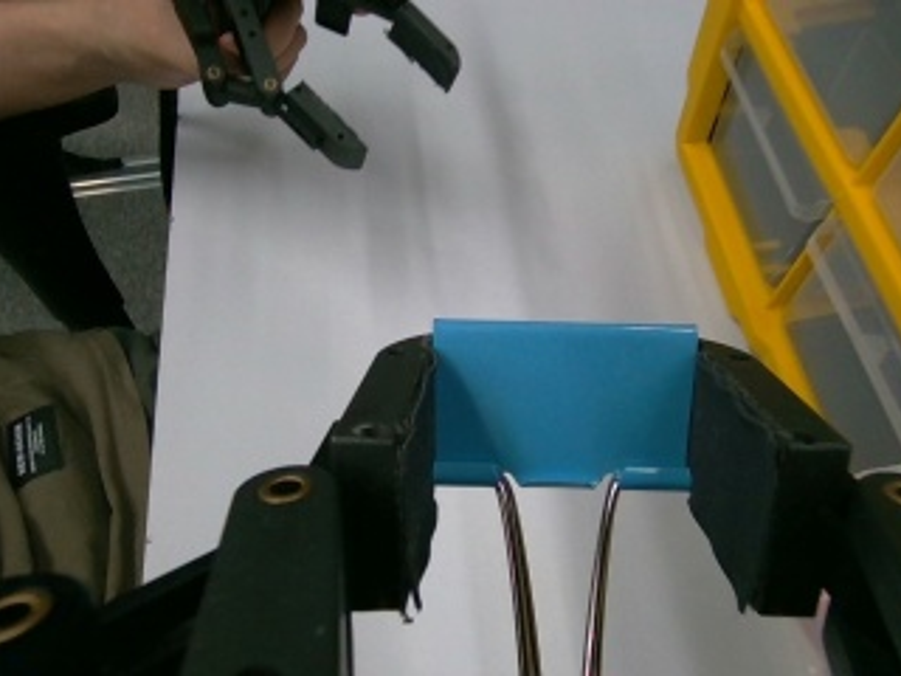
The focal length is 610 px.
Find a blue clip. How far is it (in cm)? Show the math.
Position in the image: (561, 395)
Opposite edges: (563, 484), (566, 324)
Apparent size = √((566 − 563)² + (484 − 324)²) = 160 px
True size ≈ 2.3 cm
Depth = focal length × true size ÷ apparent size = 610 × 2.3 ÷ 160 = 8.8 cm
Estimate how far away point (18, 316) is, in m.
1.046
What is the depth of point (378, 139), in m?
0.419
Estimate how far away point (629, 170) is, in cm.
40.5
